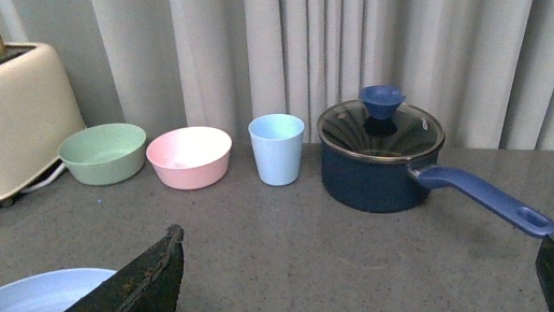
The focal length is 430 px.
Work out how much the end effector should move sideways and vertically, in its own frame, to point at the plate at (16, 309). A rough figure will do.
left 28 cm and down 25 cm
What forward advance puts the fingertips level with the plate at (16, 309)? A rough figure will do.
18 cm
